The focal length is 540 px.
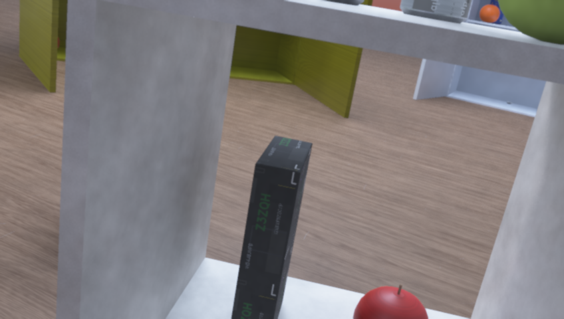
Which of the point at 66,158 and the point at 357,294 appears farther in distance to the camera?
the point at 357,294

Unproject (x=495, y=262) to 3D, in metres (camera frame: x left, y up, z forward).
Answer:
(-0.224, -0.108, 0.562)

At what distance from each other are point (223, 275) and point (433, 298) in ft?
0.867

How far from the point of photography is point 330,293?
611mm

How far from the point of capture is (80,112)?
0.932ft

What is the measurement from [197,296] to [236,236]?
181 mm

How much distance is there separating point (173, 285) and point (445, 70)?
1873mm

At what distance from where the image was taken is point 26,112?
1113 millimetres

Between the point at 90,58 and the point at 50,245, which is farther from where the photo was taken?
the point at 50,245

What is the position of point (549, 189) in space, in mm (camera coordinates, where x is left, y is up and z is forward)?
(-230, -26, 461)

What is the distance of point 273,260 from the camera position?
0.459m

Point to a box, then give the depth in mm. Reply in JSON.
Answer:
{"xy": [271, 228], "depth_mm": 451}

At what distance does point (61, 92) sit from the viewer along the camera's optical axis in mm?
1315

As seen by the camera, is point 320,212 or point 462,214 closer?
point 320,212

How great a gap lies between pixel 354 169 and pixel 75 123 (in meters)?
0.868

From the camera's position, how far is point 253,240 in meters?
0.456

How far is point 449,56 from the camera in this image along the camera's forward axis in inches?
9.70

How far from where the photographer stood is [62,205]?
0.991 feet
